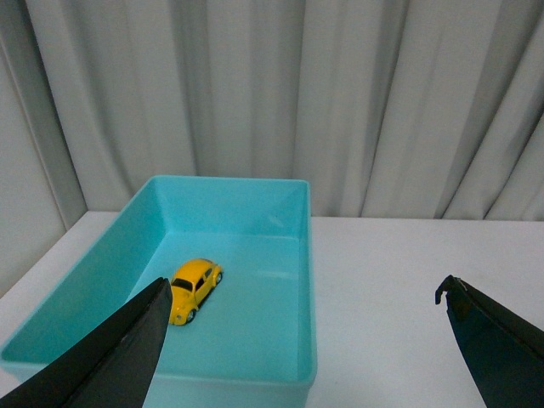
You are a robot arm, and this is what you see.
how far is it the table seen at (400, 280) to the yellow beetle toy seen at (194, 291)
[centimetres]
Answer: A string stretched from the table seen at (400, 280) to the yellow beetle toy seen at (194, 291) would measure 28 cm.
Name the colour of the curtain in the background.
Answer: light grey
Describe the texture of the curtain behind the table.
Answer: vertical folds
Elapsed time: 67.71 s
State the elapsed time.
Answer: The elapsed time is 67.71 s.
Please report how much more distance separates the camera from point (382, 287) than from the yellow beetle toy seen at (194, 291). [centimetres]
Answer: Point (382, 287) is more remote from the camera than the yellow beetle toy seen at (194, 291) by 8 cm.
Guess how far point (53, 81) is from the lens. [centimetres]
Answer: Looking through the camera, point (53, 81) is about 46 cm away.
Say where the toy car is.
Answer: inside the open bin
